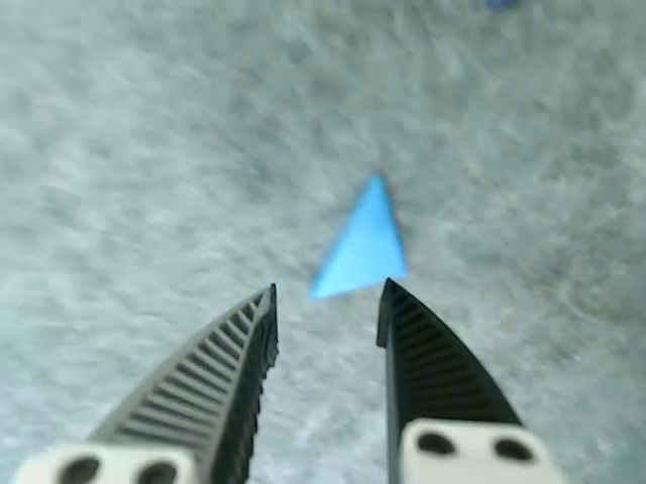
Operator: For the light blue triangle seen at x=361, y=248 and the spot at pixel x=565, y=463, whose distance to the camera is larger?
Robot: The spot at pixel x=565, y=463.
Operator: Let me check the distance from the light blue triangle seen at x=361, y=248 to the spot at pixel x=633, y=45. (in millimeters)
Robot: About 96 mm.
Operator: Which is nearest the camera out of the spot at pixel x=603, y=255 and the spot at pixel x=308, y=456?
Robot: The spot at pixel x=603, y=255.
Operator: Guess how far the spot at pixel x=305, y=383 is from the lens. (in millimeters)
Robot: About 166 mm.
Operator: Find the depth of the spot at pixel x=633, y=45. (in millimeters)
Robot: About 128 mm.
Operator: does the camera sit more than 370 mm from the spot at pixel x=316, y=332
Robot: No.
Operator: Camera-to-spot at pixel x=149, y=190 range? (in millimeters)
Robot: About 143 mm.
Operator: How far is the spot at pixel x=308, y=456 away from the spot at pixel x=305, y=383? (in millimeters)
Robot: About 36 mm.
